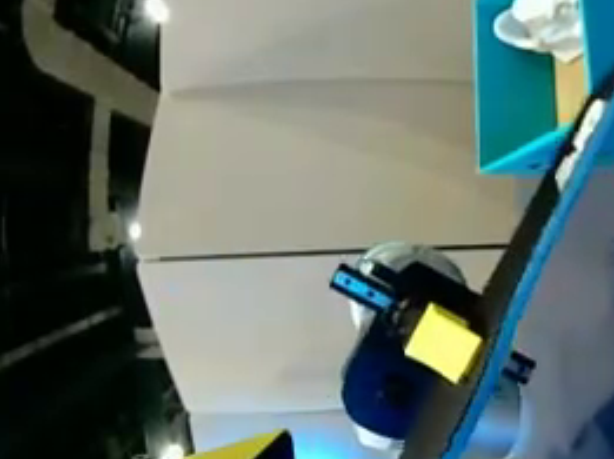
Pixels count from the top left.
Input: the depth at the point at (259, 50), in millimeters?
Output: About 1891 mm.
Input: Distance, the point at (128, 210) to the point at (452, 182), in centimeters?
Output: About 470.5 cm.
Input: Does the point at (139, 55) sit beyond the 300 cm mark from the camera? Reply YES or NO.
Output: YES.
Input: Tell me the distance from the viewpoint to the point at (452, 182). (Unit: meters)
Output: About 1.749 m.
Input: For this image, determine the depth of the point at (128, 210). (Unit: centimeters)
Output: About 561.7 cm.
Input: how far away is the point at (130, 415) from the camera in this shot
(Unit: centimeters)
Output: About 561.3 cm.
